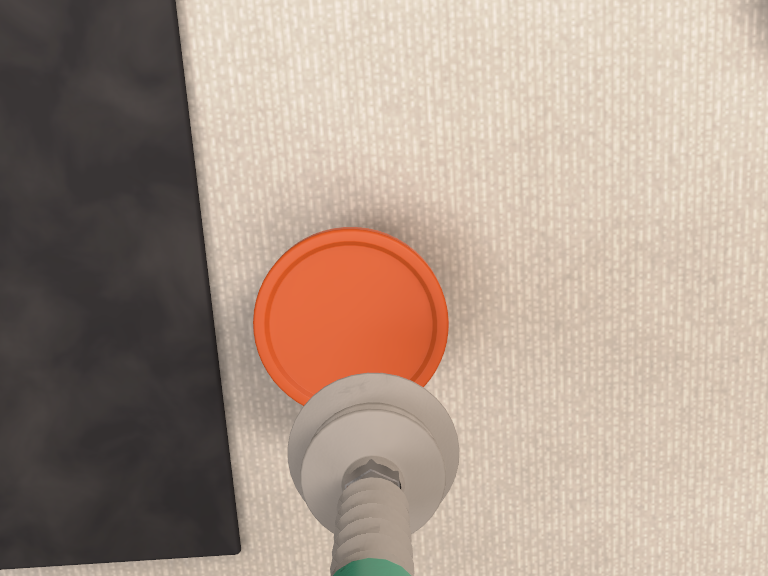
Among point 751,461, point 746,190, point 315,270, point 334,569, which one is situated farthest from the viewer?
point 751,461

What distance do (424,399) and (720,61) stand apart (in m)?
0.27

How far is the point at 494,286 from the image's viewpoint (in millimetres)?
375

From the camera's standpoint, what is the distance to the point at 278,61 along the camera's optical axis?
0.35m

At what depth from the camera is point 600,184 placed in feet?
1.20

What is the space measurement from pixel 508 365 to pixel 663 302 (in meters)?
0.09

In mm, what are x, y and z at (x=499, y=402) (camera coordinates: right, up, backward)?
(63, -63, -388)

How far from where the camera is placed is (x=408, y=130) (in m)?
0.36

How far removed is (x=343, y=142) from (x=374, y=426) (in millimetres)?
219

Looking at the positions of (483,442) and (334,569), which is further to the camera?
(483,442)

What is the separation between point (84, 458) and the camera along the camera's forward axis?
0.39m

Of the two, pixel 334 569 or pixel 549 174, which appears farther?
pixel 549 174

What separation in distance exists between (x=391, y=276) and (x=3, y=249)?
208mm

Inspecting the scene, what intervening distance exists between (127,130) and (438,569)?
29.4cm

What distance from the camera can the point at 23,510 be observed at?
393 millimetres

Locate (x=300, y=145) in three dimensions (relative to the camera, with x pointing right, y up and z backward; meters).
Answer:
(-0.042, 0.072, -0.359)

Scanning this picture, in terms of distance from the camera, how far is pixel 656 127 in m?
0.36

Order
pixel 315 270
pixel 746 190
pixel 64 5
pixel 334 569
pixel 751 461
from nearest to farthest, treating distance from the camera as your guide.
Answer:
pixel 334 569, pixel 315 270, pixel 64 5, pixel 746 190, pixel 751 461

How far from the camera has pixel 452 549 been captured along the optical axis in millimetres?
407

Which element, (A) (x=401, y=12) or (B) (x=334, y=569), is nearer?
(B) (x=334, y=569)

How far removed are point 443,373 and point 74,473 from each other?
0.21 m

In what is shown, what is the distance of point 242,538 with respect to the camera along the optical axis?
40.4 centimetres

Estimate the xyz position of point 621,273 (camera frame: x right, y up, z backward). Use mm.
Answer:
(125, 8, -374)
